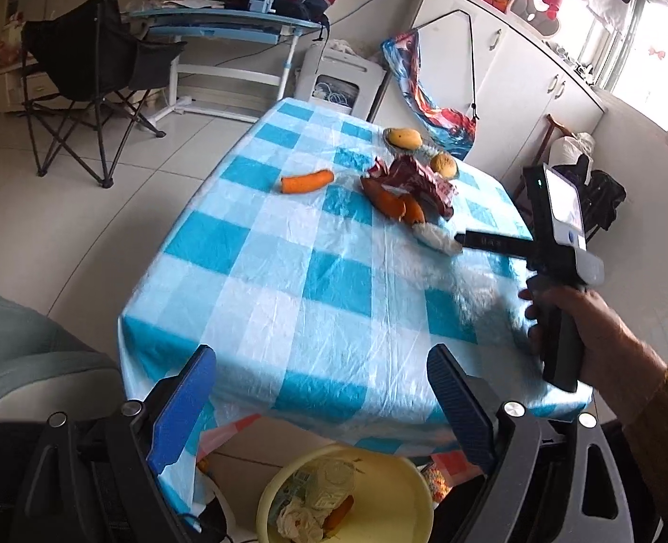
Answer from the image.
What's the depth to point (291, 234)?
(1) 17 cm (2) 37 cm (3) 25 cm (4) 11 cm
Answer: 3
Relative to the camera, is point (73, 345) farther off than point (371, 75)?
(1) No (2) Yes
Answer: 1
camera distance: point (363, 508) less than point (208, 80)?
(1) No (2) Yes
Answer: 2
For point (394, 134) and point (287, 173), how much farther from the camera is the first?
(1) 15 cm (2) 7 cm
Answer: 1
